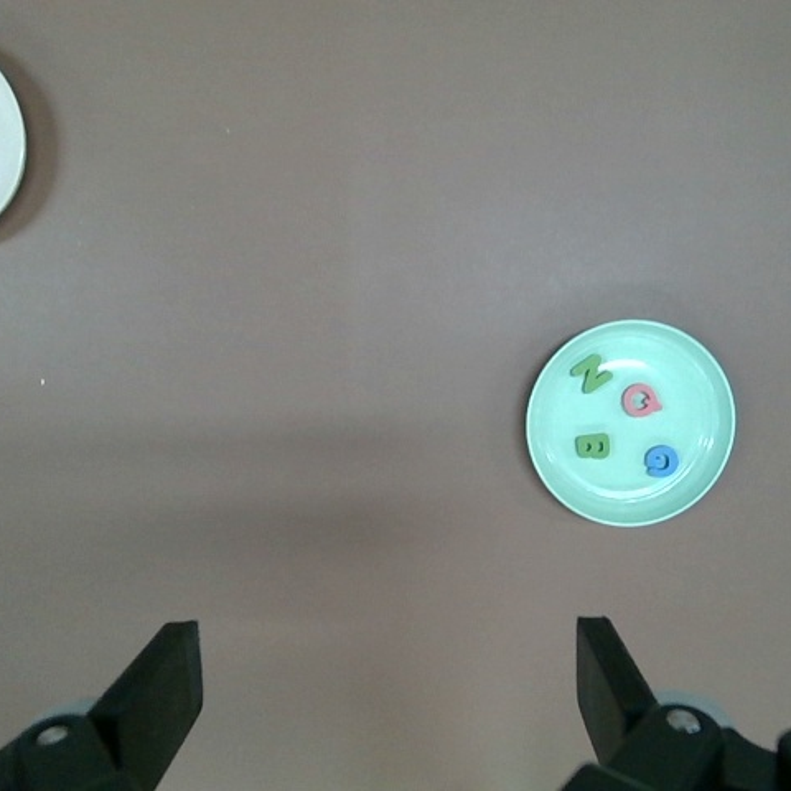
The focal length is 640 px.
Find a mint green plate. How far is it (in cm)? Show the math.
Position in the image: (630, 416)
Opposite edges: (528, 423), (734, 423)
Size in the image = 734 - 528 = 206 px
Physical size ≈ 19.7 cm
Distance from the camera = focal length × physical size / size in the image = 640 × 19.7 / 206 = 61.2 cm
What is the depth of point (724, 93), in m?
0.594
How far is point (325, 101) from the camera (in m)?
0.607
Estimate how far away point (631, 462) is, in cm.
62.6
